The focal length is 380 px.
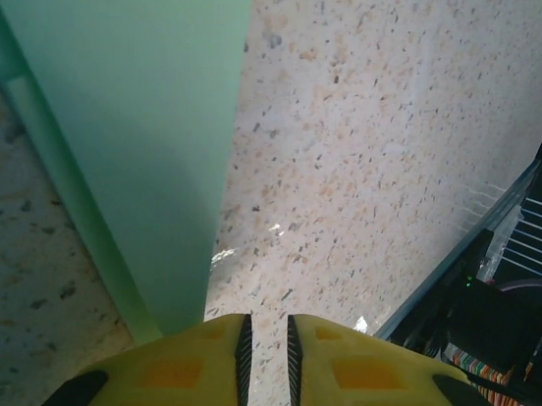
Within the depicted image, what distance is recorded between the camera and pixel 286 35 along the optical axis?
82mm

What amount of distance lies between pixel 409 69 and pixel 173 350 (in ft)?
0.381

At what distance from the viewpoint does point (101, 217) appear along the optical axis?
0.220 ft

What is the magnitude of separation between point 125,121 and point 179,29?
0.018 meters

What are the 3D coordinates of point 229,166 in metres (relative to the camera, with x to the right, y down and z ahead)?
(-0.009, -0.008, 0.086)

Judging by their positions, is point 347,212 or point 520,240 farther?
point 520,240

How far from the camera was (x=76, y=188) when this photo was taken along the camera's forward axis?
0.061m

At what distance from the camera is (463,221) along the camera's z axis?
0.309m

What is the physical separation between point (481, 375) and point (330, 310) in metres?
0.236

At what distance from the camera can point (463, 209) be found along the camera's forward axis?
29.0cm

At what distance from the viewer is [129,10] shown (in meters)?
0.055

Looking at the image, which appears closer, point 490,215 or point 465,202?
point 465,202

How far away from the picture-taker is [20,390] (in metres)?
0.069

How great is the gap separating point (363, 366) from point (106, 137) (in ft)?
0.192

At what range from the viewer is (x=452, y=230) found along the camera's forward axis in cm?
28.8

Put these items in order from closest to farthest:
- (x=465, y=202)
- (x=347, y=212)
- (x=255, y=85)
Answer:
1. (x=255, y=85)
2. (x=347, y=212)
3. (x=465, y=202)

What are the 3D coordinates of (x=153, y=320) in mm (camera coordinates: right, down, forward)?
(-27, 27, 87)

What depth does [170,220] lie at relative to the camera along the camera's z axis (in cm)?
7.8

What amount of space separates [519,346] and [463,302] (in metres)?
0.048

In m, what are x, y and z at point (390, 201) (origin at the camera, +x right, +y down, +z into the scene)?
(0.052, -0.001, 0.169)

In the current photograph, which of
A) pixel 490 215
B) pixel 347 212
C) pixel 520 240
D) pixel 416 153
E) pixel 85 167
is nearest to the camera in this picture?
pixel 85 167

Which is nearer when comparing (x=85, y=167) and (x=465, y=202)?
(x=85, y=167)
